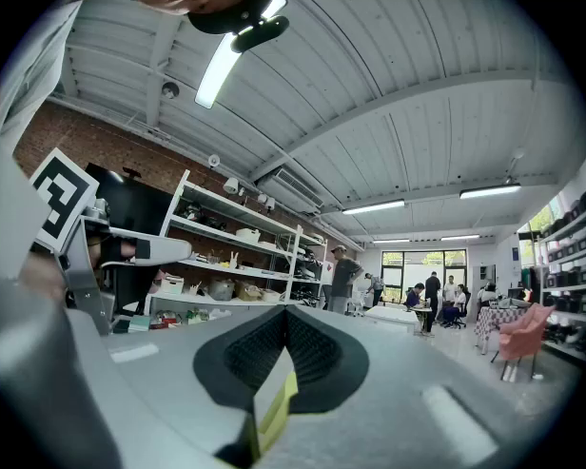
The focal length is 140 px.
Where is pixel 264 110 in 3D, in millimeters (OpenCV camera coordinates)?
(-326, -1501, 1410)

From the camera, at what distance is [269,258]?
2.809 meters

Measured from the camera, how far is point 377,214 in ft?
10.918

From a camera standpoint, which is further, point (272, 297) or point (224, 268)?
point (272, 297)

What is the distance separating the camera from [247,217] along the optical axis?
7.010 ft

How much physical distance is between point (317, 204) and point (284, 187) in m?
0.780

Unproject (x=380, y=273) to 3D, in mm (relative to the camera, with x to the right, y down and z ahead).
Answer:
(3313, 1475, 4941)

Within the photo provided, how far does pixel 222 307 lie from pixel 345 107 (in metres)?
3.220

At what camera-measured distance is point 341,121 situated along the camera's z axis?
127.9 cm

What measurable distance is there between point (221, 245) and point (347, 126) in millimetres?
2361

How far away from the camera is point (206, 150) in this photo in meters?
2.151

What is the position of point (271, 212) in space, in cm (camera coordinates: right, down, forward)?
(-44.3, -45.5, 293.8)

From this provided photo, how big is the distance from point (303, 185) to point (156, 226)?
2.409m

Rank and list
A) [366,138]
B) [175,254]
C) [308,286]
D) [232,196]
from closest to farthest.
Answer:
[175,254] < [366,138] < [232,196] < [308,286]

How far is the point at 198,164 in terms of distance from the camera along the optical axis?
1958mm

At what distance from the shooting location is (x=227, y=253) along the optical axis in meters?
2.224

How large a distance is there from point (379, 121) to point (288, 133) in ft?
3.749

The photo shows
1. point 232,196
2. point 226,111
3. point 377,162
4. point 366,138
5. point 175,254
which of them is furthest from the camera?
point 232,196

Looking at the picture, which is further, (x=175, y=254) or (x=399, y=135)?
(x=399, y=135)

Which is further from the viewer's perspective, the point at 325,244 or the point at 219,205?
the point at 325,244

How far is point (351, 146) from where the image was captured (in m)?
1.728

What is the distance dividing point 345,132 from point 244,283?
243.5cm

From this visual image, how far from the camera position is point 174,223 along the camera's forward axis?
1.539 meters
